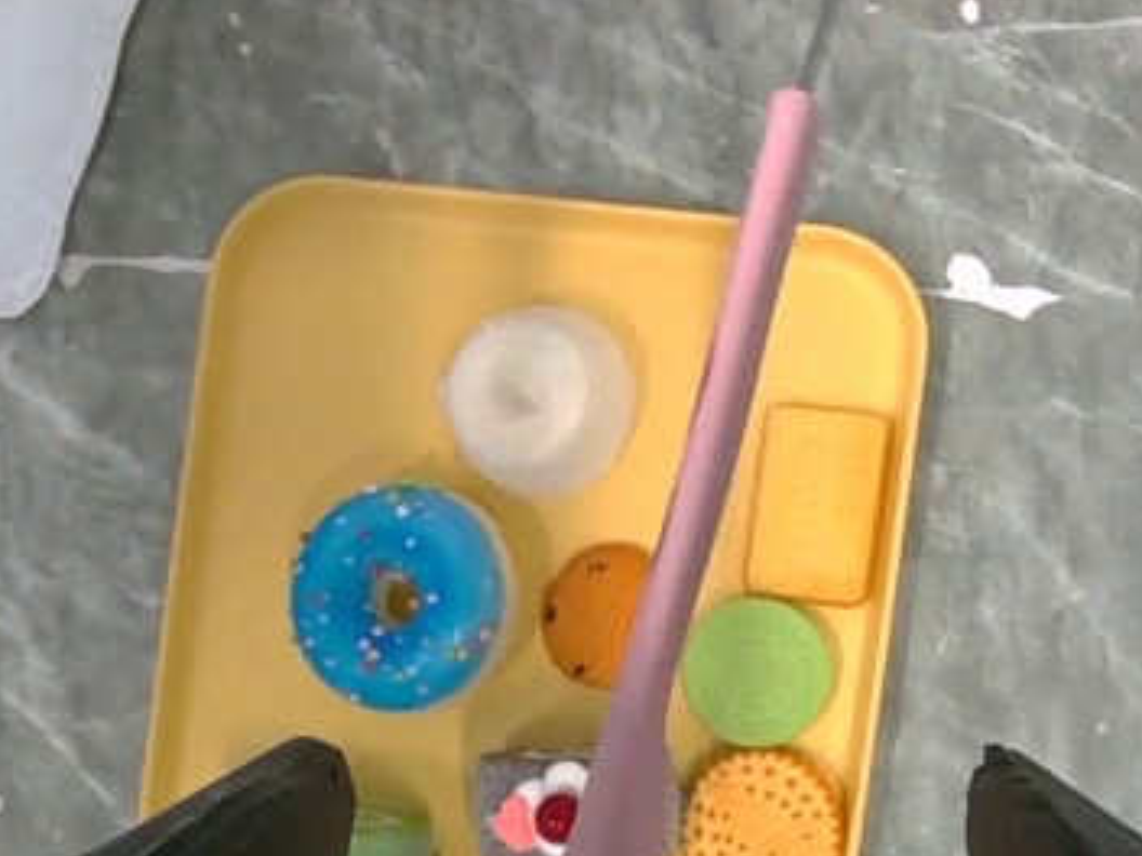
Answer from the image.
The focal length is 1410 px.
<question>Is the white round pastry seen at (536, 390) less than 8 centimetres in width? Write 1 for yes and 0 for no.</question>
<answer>1</answer>
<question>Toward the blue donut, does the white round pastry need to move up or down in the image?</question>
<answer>Down</answer>
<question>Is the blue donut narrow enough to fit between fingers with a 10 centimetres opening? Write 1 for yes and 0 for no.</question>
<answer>1</answer>
